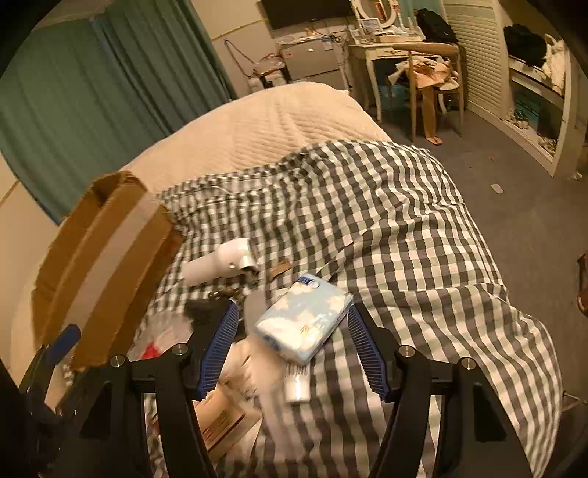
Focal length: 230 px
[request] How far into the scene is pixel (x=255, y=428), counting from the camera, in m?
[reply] 0.152 m
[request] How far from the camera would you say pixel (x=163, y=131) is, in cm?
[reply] 193.9 cm
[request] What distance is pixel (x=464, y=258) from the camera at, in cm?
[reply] 17.5 cm
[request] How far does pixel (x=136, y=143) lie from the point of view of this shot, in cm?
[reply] 156.2 cm
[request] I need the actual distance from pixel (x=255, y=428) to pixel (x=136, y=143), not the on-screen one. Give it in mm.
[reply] 2293 mm
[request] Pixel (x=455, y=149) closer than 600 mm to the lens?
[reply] No
